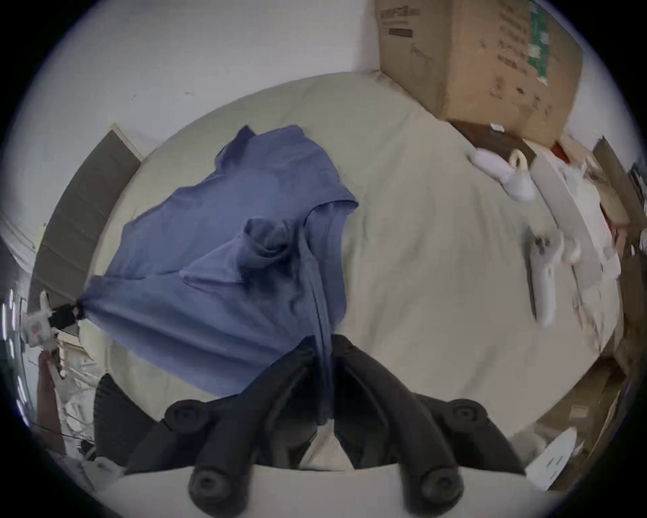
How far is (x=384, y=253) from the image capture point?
0.21 meters

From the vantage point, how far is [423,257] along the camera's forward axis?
195 mm

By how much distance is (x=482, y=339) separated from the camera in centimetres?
14.3

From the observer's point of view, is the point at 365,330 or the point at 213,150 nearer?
the point at 365,330

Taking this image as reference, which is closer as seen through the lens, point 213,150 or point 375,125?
point 375,125

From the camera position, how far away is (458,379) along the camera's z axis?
0.437ft

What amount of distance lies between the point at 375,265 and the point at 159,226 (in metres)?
0.43

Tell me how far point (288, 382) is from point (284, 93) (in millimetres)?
827

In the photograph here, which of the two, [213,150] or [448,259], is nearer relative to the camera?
[448,259]

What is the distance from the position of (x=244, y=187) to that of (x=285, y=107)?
360mm

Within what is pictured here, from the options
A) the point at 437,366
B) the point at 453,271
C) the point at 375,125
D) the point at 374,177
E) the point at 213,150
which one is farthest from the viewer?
the point at 213,150

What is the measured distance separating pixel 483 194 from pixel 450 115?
0.27 meters

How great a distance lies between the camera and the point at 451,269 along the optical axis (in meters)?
0.18

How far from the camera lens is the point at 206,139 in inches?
18.98

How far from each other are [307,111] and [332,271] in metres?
0.45

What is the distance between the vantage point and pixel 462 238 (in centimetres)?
19.3

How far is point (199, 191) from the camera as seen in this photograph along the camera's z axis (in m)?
0.32

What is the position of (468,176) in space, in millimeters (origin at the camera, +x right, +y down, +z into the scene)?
(232, -133, 231)

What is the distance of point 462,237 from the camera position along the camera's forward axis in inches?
7.61

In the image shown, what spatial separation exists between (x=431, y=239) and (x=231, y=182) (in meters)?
0.34

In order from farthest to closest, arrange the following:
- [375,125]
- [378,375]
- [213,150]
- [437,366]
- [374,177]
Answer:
[213,150] → [375,125] → [374,177] → [437,366] → [378,375]

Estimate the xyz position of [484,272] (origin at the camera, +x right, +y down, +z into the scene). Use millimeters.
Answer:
(187, 15, 171)

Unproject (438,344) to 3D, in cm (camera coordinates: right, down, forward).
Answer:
(11.2, 8.3, 15.3)
